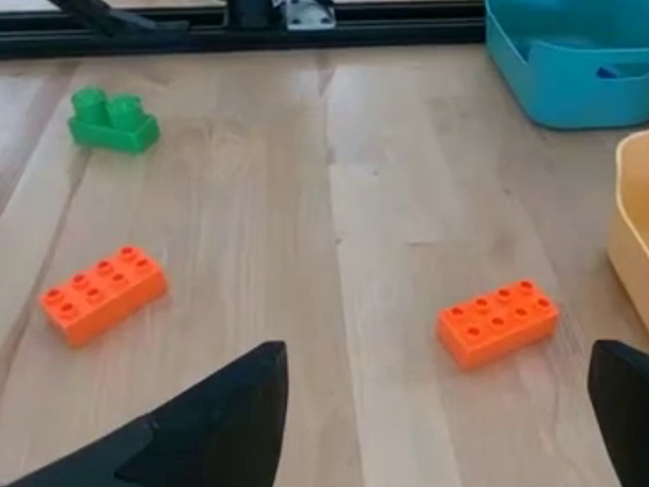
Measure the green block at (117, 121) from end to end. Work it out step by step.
Real size ≈ 6.3 cm
Edges: (75, 113), (159, 129)
Size in pixels = √((159 - 75)² + (129 - 113)²) = 86 px
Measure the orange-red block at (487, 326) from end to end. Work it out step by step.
Real size ≈ 6.8 cm
Edges: (443, 344), (550, 301)
Size in pixels = √((550 - 443)² + (344 - 301)²) = 115 px
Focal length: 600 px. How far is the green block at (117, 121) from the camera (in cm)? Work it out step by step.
Depth = focal length × real size / size in pixels = 600 × 6.3 / 86 = 44.0 cm
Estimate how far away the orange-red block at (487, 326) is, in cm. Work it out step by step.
Depth = focal length × real size / size in pixels = 600 × 6.8 / 115 = 35.5 cm
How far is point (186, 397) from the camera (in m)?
0.080
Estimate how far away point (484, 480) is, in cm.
28.4
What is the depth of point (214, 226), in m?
0.408
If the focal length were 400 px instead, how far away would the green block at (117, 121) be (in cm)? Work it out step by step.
Depth = focal length × real size / size in pixels = 400 × 6.3 / 86 = 29.3 cm
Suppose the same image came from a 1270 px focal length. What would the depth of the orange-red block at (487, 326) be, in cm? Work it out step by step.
Depth = focal length × real size / size in pixels = 1270 × 6.8 / 115 = 75.1 cm
